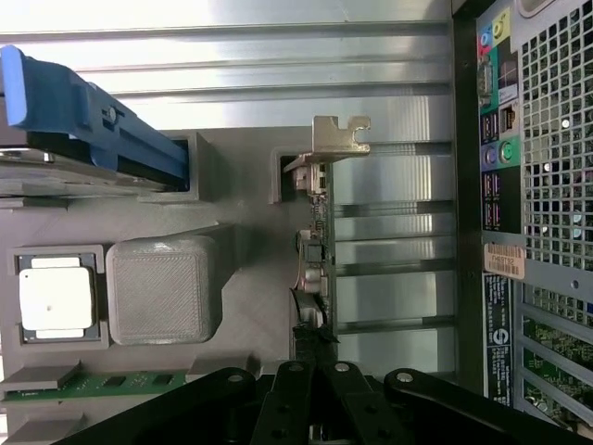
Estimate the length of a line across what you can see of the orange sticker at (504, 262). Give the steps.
True span ~ 1.7 cm
Opposite edges: (503, 274), (506, 245)
Apparent span = sqrt((506 - 503)**2 + (274 - 245)**2) = 29 px
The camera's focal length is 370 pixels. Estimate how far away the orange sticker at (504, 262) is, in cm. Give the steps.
Distance = focal length * true span / apparent span = 370 * 1.7 / 29 = 21.7 cm
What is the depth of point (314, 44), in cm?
23.9
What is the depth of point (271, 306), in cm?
24.1
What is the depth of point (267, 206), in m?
0.238
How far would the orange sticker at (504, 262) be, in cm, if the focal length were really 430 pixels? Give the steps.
Distance = focal length * true span / apparent span = 430 * 1.7 / 29 = 25.2 cm
